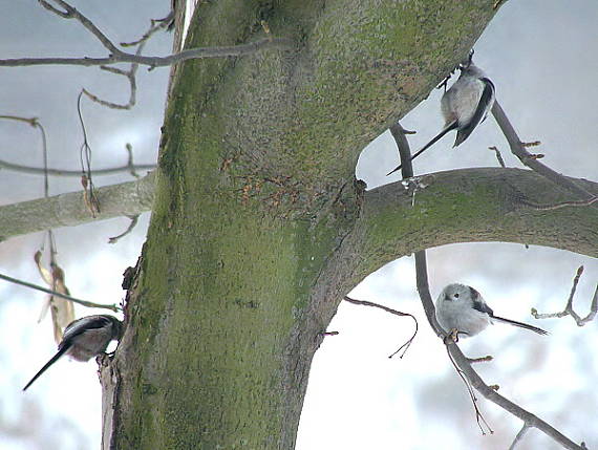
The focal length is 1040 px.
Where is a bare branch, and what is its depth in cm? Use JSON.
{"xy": [534, 161], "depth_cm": 81.6}
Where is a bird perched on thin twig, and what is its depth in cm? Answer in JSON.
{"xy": [464, 105], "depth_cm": 88.1}
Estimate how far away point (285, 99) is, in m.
0.72
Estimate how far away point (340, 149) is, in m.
0.74
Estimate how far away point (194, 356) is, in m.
0.73
